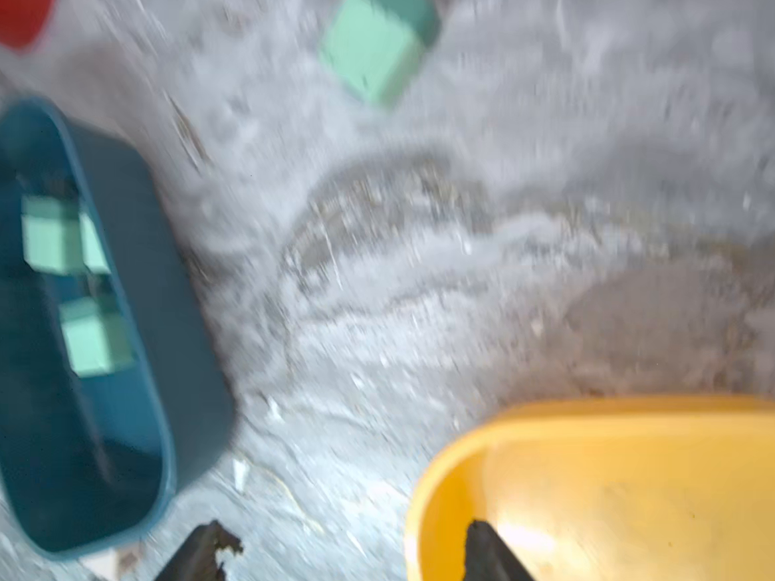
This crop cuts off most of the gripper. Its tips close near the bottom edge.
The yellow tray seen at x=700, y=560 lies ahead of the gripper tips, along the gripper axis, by 6 centimeters.
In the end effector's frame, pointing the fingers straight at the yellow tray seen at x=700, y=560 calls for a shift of 14 centimeters to the right and 8 centimeters down.
